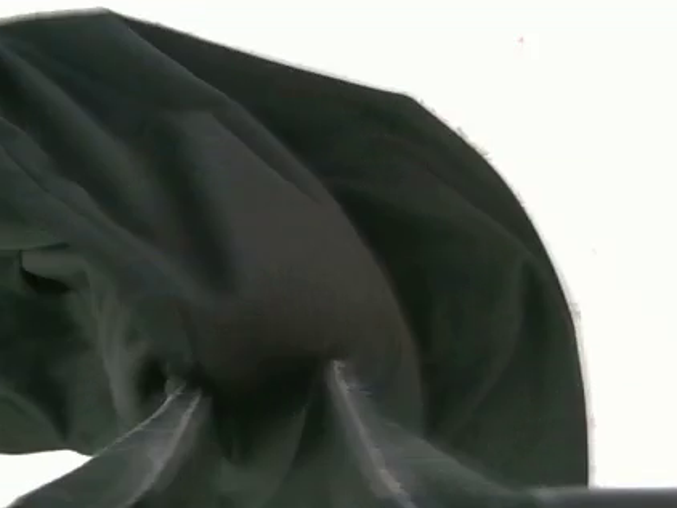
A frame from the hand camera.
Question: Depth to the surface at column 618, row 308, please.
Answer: 282 millimetres.

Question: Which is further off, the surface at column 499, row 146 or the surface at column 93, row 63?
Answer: The surface at column 499, row 146.

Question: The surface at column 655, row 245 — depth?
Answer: 282 millimetres.

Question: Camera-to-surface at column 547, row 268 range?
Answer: 280 millimetres.

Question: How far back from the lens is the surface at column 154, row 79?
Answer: 241 millimetres.

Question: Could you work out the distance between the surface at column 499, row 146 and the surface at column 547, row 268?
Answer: 57 millimetres.

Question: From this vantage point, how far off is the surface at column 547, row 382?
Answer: 277 millimetres.

